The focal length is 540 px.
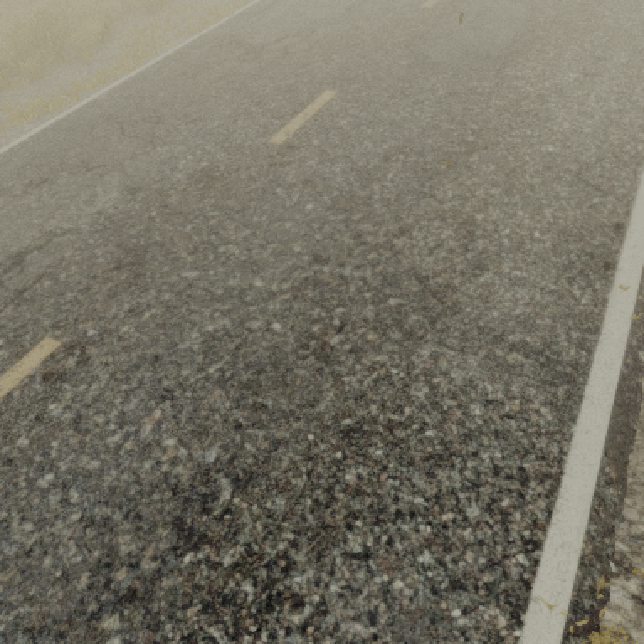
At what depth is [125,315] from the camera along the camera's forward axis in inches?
163

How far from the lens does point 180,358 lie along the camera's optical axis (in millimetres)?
3791

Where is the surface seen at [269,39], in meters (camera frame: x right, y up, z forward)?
(-0.91, 4.53, 9.10)

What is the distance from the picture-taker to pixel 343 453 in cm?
325

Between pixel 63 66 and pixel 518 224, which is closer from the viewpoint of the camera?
pixel 518 224

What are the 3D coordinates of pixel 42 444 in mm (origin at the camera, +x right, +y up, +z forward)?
(-1818, -801, 3235)

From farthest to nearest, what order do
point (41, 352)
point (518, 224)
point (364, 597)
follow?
point (518, 224)
point (41, 352)
point (364, 597)

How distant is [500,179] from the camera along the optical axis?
18.1 ft

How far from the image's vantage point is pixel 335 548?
281 centimetres

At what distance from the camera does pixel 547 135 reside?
615 cm

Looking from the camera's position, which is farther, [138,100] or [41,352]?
[138,100]

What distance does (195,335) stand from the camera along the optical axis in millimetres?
3969

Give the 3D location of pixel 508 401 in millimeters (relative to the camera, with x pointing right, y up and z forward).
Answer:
(1160, -521, 3580)

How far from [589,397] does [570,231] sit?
1823mm

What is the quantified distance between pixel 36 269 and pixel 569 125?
18.5 feet

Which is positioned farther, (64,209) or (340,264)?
(64,209)

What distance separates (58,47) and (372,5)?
5792mm

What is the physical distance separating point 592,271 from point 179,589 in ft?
12.5

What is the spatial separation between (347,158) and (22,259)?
3418 mm

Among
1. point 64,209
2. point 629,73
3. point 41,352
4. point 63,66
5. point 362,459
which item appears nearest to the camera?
point 362,459

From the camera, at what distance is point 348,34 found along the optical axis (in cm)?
886

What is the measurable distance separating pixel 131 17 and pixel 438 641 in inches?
520

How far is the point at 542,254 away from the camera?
468cm
